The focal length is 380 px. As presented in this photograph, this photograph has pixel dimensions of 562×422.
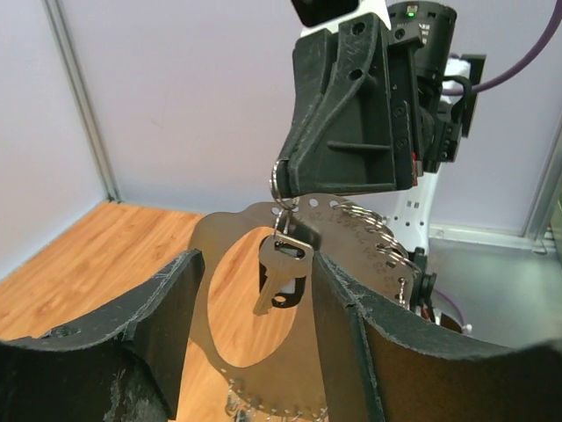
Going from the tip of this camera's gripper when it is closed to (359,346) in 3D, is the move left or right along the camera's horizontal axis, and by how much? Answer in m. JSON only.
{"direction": "right", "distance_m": 0.028}

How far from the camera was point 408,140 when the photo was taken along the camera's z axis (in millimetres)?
215

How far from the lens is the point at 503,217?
0.790 metres

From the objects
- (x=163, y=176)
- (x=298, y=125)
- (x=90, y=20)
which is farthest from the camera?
(x=163, y=176)

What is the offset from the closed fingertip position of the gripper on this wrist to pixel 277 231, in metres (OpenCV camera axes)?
(0.010, -0.010, 0.021)

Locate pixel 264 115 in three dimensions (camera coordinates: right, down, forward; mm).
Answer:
(-36, -204, 817)

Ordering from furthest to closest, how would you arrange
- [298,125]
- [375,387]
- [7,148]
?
[7,148]
[298,125]
[375,387]

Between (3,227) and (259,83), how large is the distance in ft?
2.013

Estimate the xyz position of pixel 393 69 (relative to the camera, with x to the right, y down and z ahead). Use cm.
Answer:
(6.6, -8.3, 22.7)

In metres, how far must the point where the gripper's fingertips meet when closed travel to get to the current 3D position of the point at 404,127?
0.122

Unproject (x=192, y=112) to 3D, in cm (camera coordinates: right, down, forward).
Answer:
(-20.3, -22.4, 86.0)

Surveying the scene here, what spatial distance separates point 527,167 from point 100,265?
0.853 m

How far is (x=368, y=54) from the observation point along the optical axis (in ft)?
0.672

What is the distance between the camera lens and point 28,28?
2.492ft

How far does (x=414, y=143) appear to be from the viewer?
223 millimetres

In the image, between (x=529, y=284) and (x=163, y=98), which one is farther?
(x=163, y=98)

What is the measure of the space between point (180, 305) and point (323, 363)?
0.048m

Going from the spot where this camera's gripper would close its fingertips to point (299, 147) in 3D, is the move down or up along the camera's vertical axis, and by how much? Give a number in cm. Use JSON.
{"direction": "up", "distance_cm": 4.8}

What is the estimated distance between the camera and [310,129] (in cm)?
18.2

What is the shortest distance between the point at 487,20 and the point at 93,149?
2.974ft

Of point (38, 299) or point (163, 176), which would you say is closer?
point (38, 299)

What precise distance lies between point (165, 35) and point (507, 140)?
698 mm

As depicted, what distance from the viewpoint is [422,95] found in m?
0.300

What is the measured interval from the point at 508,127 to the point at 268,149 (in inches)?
18.20

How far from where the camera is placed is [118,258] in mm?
781

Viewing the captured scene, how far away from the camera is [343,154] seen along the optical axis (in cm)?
19.9

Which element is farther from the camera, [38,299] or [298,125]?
[38,299]
